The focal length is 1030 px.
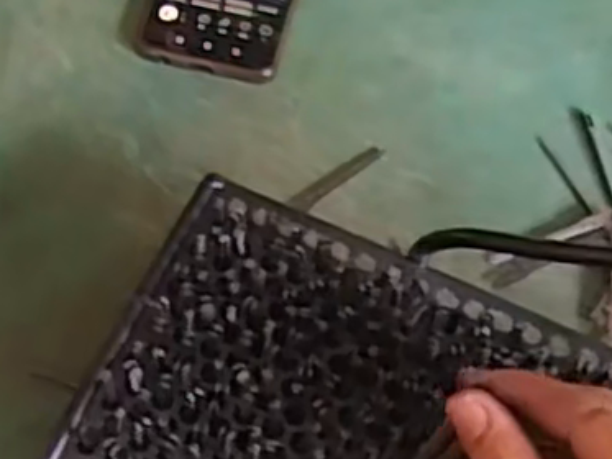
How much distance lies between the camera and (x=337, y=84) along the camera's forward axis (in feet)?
1.78

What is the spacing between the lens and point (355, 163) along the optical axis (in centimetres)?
51.8

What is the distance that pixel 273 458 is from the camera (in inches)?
14.90

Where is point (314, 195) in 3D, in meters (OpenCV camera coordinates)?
(0.004, -0.017, 0.505)

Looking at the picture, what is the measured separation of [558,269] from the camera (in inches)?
19.61

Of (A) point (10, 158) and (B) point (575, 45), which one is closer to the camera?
(A) point (10, 158)

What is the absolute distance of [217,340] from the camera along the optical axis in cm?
38.8

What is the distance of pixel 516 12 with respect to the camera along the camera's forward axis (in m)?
0.58

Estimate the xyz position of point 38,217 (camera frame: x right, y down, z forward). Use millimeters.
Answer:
(-130, -6, 494)

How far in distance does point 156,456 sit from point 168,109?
0.21 m

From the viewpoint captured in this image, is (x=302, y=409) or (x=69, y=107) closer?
(x=302, y=409)

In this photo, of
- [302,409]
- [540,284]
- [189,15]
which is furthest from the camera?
[189,15]

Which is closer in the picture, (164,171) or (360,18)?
(164,171)

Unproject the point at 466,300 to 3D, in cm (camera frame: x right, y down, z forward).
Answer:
(6.4, 2.8, 41.7)

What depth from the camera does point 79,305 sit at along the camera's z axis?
0.47m

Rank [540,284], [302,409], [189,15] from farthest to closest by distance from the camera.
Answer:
1. [189,15]
2. [540,284]
3. [302,409]

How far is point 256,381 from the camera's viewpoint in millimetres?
386

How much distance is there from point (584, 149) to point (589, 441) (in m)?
0.25

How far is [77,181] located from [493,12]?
24.9 centimetres

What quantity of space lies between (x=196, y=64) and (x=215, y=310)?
0.625 feet

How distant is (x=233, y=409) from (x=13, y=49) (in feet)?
0.85

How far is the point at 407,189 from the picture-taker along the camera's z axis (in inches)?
20.23

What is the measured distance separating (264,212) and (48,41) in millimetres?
192
